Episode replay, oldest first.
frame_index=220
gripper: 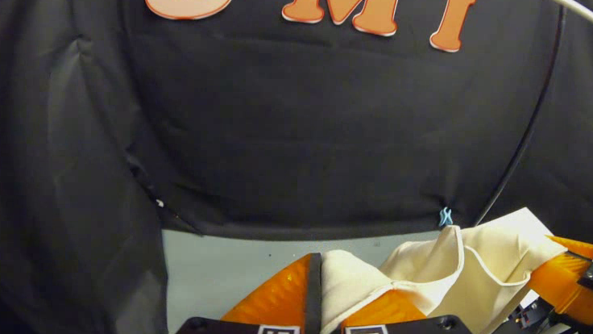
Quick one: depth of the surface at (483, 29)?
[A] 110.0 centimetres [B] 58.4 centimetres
[B] 58.4 centimetres
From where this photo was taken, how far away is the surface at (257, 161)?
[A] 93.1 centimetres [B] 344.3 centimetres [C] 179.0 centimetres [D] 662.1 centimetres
[A] 93.1 centimetres
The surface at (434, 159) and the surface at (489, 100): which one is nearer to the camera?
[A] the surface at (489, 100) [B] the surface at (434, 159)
[A] the surface at (489, 100)
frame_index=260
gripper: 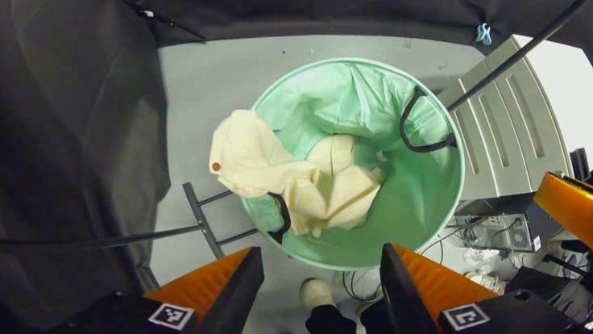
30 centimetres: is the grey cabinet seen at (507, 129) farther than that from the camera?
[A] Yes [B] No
[A] Yes
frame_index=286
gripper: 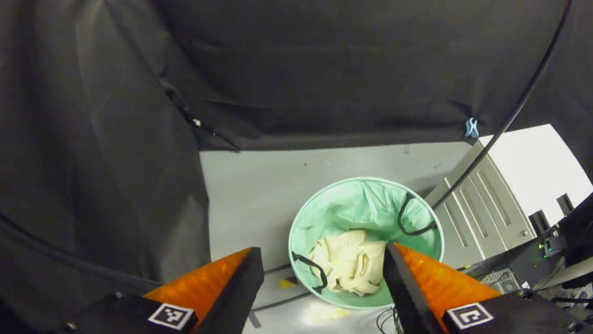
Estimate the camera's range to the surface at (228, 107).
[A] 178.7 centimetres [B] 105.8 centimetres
[B] 105.8 centimetres
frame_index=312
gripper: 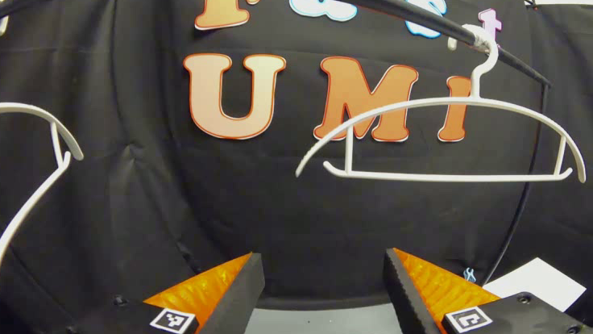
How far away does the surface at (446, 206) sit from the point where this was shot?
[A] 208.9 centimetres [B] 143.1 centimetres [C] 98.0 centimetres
[C] 98.0 centimetres
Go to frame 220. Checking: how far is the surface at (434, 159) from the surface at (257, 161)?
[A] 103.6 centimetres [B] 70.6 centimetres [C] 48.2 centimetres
[B] 70.6 centimetres
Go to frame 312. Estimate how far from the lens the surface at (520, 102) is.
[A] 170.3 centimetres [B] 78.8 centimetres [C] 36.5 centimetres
[B] 78.8 centimetres
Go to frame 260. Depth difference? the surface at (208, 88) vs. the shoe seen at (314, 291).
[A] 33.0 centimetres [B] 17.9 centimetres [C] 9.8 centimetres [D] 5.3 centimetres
[B] 17.9 centimetres
